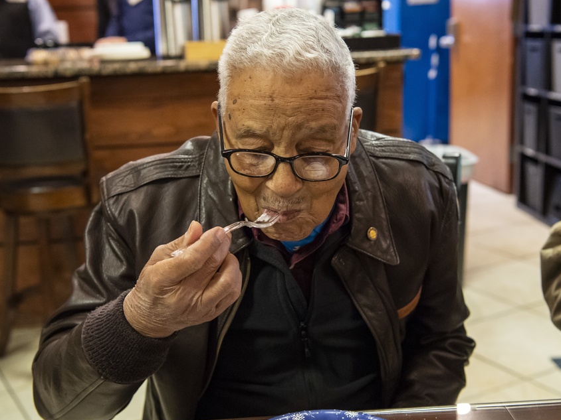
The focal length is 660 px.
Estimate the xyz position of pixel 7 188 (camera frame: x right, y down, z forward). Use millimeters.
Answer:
(-1101, -89, 2694)

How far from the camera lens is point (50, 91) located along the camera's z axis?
97.6 inches

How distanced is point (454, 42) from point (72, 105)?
420 centimetres

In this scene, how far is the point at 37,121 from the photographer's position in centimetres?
252

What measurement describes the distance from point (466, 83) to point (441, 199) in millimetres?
4666

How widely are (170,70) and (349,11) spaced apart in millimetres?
966

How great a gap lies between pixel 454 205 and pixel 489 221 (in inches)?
139

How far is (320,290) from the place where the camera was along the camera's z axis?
3.89 ft

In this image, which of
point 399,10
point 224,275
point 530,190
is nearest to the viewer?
point 224,275

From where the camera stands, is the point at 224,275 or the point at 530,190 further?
the point at 530,190

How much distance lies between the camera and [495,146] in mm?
5310

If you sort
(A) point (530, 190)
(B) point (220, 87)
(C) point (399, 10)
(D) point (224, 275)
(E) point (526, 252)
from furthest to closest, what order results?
(C) point (399, 10)
(A) point (530, 190)
(E) point (526, 252)
(B) point (220, 87)
(D) point (224, 275)

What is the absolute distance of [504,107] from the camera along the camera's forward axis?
508 cm

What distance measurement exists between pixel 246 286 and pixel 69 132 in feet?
5.39

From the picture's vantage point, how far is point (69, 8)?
5.81 m

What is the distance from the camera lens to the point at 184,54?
3.14 metres

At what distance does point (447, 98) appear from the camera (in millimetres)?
7013

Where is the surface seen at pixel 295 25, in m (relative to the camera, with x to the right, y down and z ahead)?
(0.02, -0.28, 1.01)

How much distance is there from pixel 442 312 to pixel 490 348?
170 cm

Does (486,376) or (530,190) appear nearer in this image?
(486,376)

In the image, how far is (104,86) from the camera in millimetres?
2905

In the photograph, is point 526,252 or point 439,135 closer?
point 526,252

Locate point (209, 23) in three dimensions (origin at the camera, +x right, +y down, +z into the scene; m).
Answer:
(-0.33, -0.87, 3.09)
